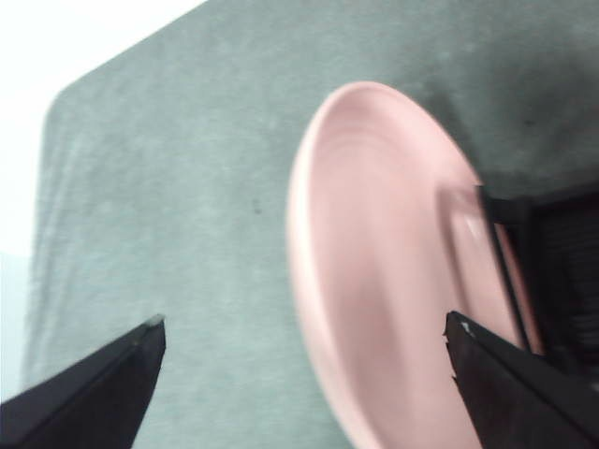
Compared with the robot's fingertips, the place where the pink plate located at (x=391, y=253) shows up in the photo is higher.
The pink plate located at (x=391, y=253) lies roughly 12 centimetres from the fingertips.
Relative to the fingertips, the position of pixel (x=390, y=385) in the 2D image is lower.
